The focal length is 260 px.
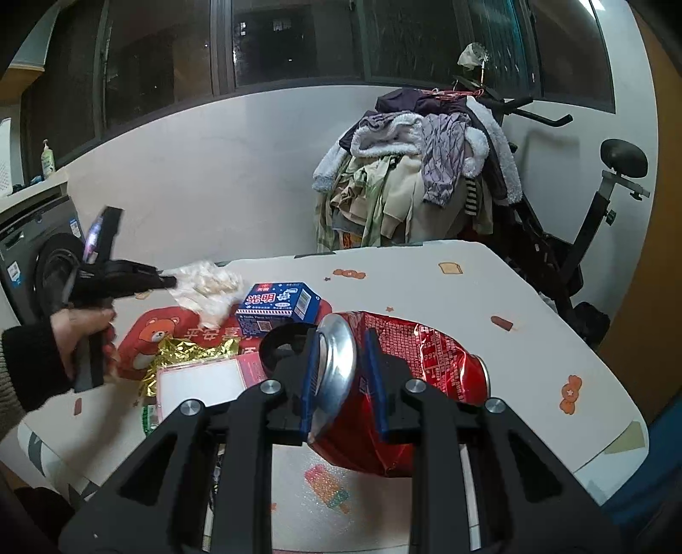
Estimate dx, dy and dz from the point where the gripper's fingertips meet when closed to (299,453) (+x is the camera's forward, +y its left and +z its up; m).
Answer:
(0.072, 0.040, -0.132)

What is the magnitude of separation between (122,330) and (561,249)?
4.337ft

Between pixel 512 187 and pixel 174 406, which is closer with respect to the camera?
pixel 174 406

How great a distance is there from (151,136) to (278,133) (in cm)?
59.6

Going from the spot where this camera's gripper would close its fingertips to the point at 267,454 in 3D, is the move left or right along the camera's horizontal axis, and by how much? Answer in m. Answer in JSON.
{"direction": "left", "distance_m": 0.020}

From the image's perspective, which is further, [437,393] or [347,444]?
[347,444]

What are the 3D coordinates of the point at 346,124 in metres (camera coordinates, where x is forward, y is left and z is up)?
(1.074, -0.024, 0.686)

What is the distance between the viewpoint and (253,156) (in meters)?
1.032

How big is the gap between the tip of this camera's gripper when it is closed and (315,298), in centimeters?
26.2

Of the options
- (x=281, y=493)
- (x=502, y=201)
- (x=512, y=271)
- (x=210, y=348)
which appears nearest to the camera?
(x=281, y=493)

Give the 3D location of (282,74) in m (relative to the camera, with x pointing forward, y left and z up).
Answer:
(1.026, 0.295, 1.002)

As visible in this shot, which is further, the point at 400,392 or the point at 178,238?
the point at 178,238

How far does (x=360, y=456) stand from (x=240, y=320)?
0.287 meters

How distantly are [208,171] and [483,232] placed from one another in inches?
44.41

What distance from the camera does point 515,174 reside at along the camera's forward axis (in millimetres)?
695

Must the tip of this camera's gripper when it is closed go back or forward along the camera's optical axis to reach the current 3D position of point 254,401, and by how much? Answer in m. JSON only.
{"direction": "back", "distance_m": 0.060}

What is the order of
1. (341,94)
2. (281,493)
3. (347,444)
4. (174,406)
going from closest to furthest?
1. (347,444)
2. (281,493)
3. (174,406)
4. (341,94)

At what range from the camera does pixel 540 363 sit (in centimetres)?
24.4

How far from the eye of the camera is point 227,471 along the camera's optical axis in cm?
4.4

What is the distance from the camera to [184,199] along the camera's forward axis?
3.313ft

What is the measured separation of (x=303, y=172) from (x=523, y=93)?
1414 millimetres

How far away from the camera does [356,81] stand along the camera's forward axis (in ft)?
3.577

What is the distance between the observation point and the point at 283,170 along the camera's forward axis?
3.609 feet

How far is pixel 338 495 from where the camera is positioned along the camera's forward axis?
0.529 feet

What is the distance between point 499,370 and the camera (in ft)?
0.827

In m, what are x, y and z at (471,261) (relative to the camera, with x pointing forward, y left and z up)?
(0.475, -0.257, 0.022)

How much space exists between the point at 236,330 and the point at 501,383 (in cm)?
36.2
